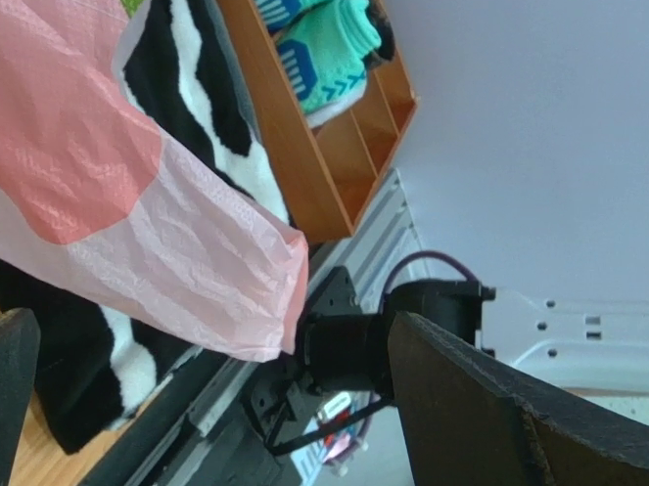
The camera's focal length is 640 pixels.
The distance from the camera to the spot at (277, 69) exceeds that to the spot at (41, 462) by 16.7 centimeters.
